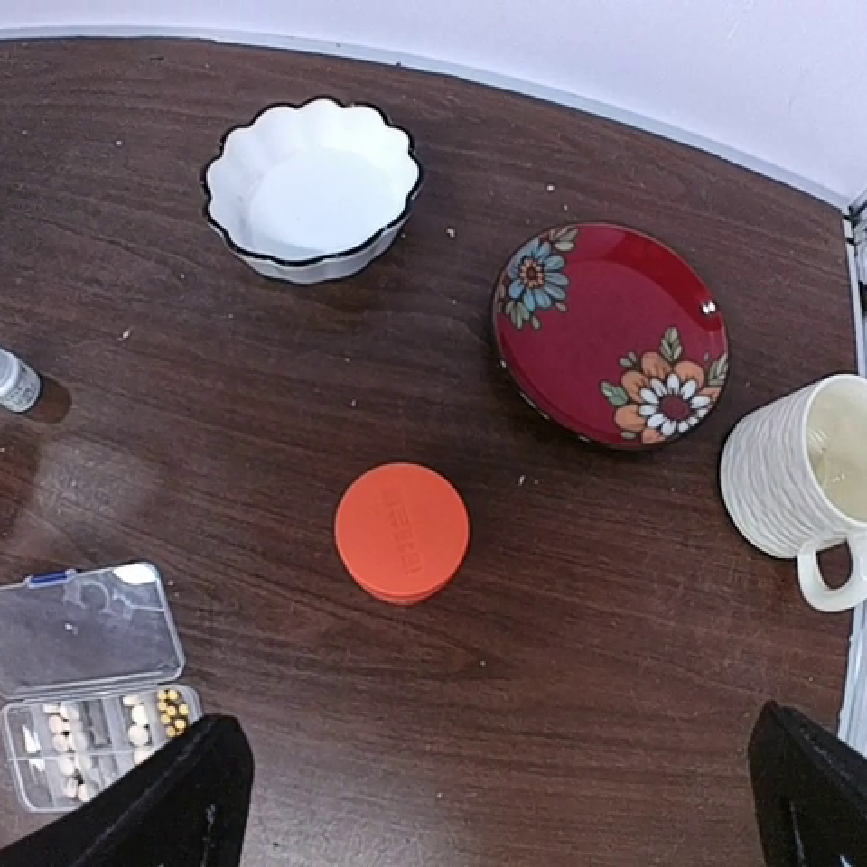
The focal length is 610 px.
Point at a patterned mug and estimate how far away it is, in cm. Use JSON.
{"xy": [846, 477], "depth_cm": 34.6}
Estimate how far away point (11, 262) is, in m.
0.341
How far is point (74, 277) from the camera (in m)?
0.346
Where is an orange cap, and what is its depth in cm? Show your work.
Pixel: (400, 522)
Edge pixels: (353, 482), (450, 579)
Size in the image = sqrt((450 - 353)^2 + (579 - 482)^2) = 137 px
Actual size ≈ 5.2 cm
Distance = focal length * actual size / size in the image = 610 * 5.2 / 137 = 23.2 cm
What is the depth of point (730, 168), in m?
0.464
